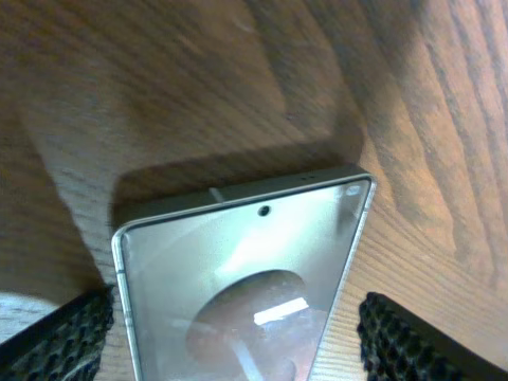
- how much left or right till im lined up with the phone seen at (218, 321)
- Left by 0.004 meters
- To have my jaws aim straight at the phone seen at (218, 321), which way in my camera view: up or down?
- Down
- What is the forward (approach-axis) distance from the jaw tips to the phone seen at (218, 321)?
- Roughly 0.010 meters
